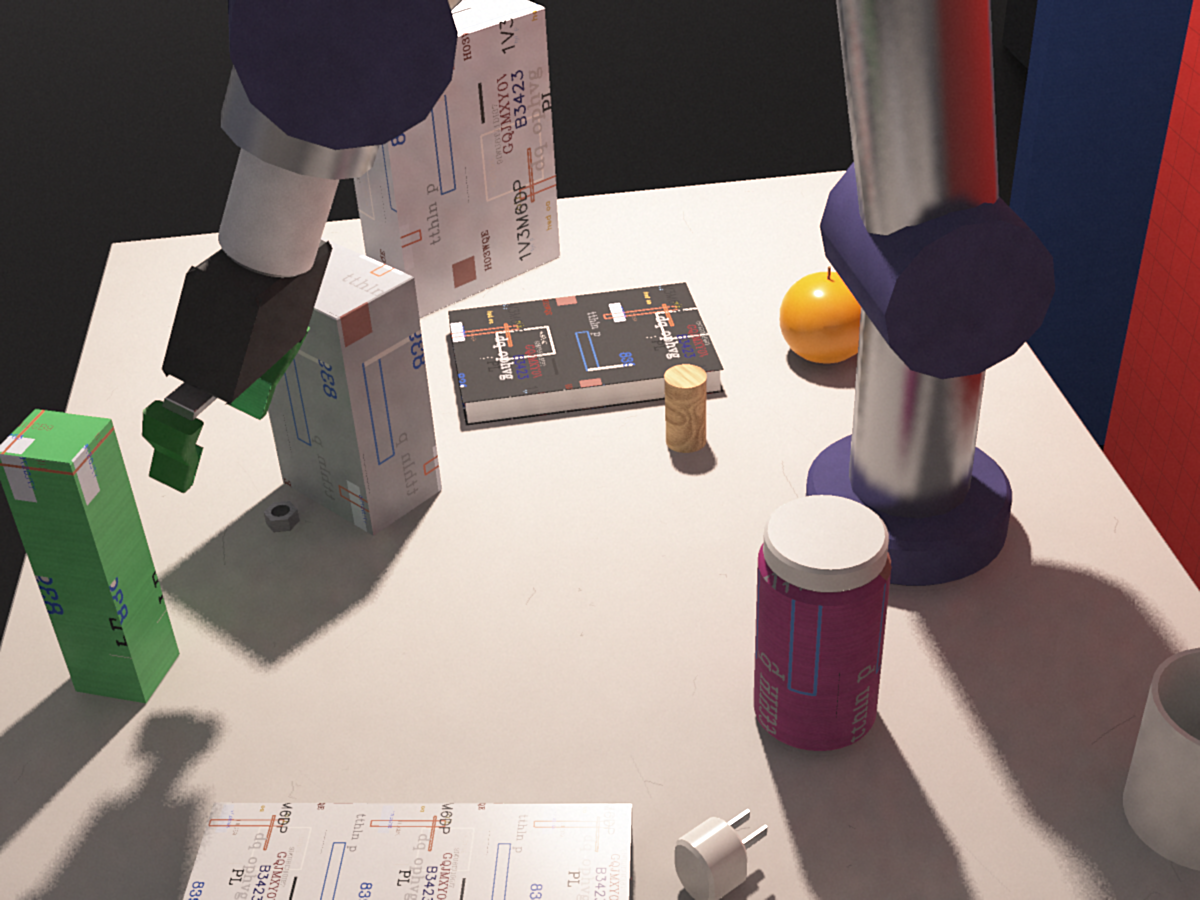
Between the surface at (1146, 35) and the box at (359, 398), the one more in the foreground is the box at (359, 398).
The nut at (281, 516) and the surface at (570, 327) differ in depth, and the closer of them is the nut at (281, 516).
In this image, the depth of the book at (577, 352) is roughly 109.4 cm.
The actual distance between the cylinder at (685, 408) and the surface at (299, 269) is close to 34.5 cm.
